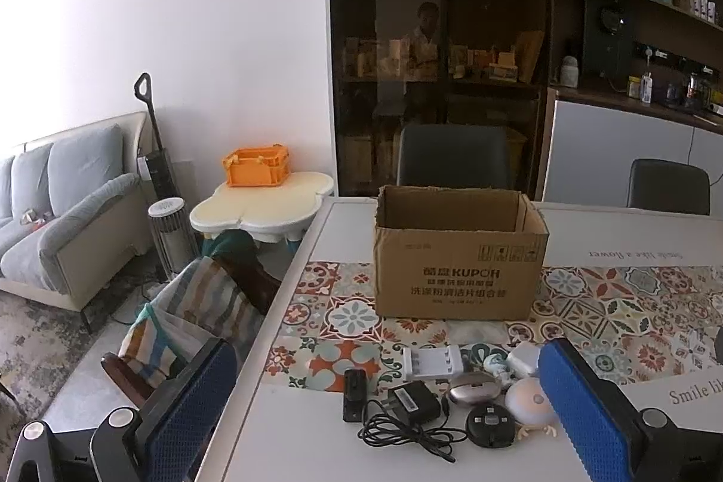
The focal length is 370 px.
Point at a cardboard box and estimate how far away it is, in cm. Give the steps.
Position in the image: (452, 252)
Edges: (373, 250), (543, 256)
Apparent span = √((543 − 373)² + (256 − 250)²) = 170 px
Physical span ≈ 22.9 cm
Depth = focal length × physical span ÷ apparent span = 370 × 22.9 ÷ 170 = 49.8 cm
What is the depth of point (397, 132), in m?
1.499
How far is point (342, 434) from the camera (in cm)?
36.9
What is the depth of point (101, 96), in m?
1.686
